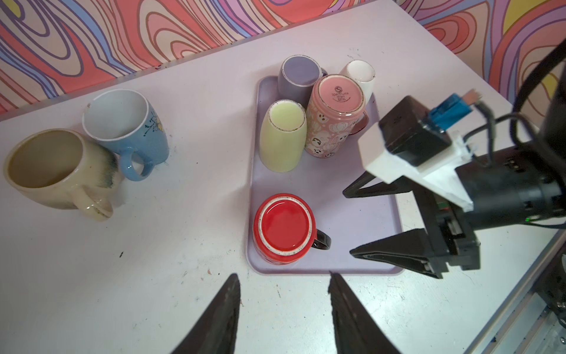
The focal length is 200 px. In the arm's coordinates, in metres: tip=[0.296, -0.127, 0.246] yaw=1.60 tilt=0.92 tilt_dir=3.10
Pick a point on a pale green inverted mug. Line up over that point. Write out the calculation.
Pale green inverted mug: at (283, 138)
Where the gripper would land: (267, 281)
Offset right in the image: about 0.014 m
Offset up in the image: about 0.176 m
Image right, in the arm's axes = (cos(yaw), sin(yaw)) = (cos(1.60), sin(1.60)) = (-0.029, 1.000)
Image up, in the arm's axes = (-sin(yaw), cos(yaw)) = (-1.000, -0.029)
Move = offset right * image right + offset up * image up = 0.014 * (-0.029, 1.000) + 0.176 * (-1.000, -0.029) = (-0.176, 0.009) m
Goal = tip + move = (0.296, -0.127) + (-0.176, 0.009) = (0.120, -0.118) m
Distance to move = sqrt((-0.176)^2 + 0.009^2) = 0.176 m
Lined up before moving (within 0.02 m)? 0.176 >= 0.02, so no
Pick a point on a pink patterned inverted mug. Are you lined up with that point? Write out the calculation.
Pink patterned inverted mug: at (334, 119)
Where the gripper would land: (267, 281)
Offset right in the image: about 0.089 m
Offset up in the image: about 0.201 m
Image right, in the arm's axes = (cos(yaw), sin(yaw)) = (cos(1.60), sin(1.60)) = (-0.029, 1.000)
Image up, in the arm's axes = (-sin(yaw), cos(yaw)) = (-1.000, -0.029)
Move = offset right * image right + offset up * image up = 0.089 * (-0.029, 1.000) + 0.201 * (-1.000, -0.029) = (-0.204, 0.083) m
Goal = tip + move = (0.296, -0.127) + (-0.204, 0.083) = (0.092, -0.044) m
Distance to move = sqrt((-0.204)^2 + 0.083^2) = 0.220 m
Lined up (within 0.02 m)? 0.220 >= 0.02, so no
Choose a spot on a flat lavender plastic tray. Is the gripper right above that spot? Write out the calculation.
Flat lavender plastic tray: at (321, 183)
Where the gripper would land: (267, 281)
Offset right in the image: about 0.096 m
Offset up in the image: about 0.152 m
Image right, in the arm's axes = (cos(yaw), sin(yaw)) = (cos(1.60), sin(1.60)) = (-0.029, 1.000)
Image up, in the arm's axes = (-sin(yaw), cos(yaw)) = (-1.000, -0.029)
Move = offset right * image right + offset up * image up = 0.096 * (-0.029, 1.000) + 0.152 * (-1.000, -0.029) = (-0.155, 0.092) m
Goal = tip + move = (0.296, -0.127) + (-0.155, 0.092) = (0.141, -0.035) m
Distance to move = sqrt((-0.155)^2 + 0.092^2) = 0.180 m
Lined up (within 0.02 m)? 0.180 >= 0.02, so no
